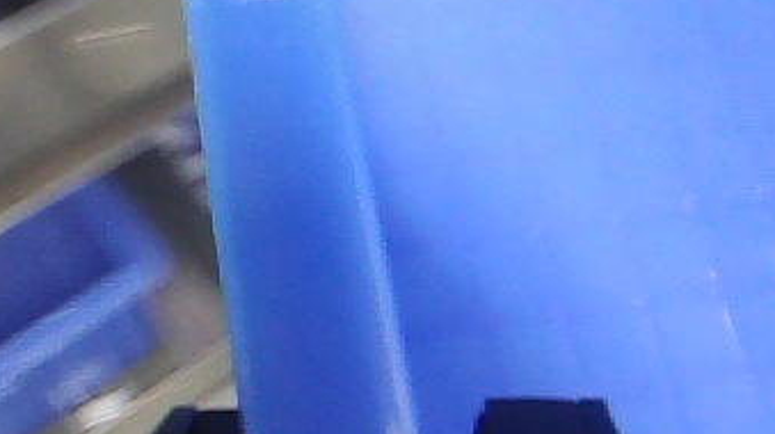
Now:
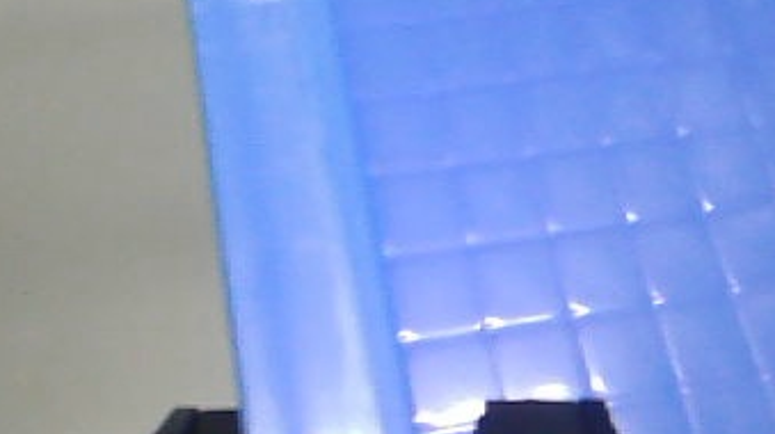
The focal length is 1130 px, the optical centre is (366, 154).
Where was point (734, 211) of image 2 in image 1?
[735, 206]
